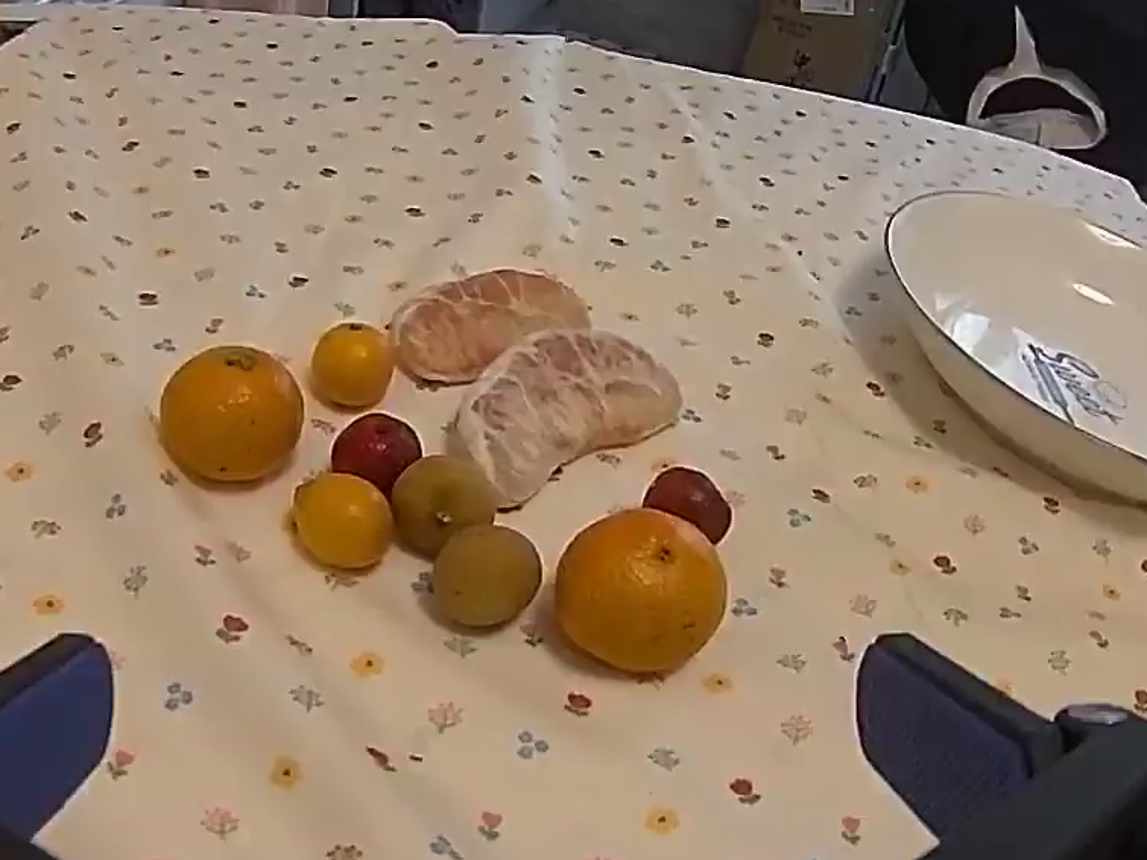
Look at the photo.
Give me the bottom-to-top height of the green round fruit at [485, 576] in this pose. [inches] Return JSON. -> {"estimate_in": 0.8}
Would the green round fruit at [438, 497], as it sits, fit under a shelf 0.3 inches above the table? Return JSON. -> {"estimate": false}
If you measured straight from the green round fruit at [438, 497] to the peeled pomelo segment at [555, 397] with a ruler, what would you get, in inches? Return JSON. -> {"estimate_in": 2.6}
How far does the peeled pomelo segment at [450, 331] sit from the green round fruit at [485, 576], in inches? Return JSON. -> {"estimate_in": 4.4}
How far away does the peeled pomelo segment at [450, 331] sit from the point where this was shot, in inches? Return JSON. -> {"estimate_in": 14.4}
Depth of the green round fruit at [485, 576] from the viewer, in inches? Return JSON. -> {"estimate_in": 10.8}
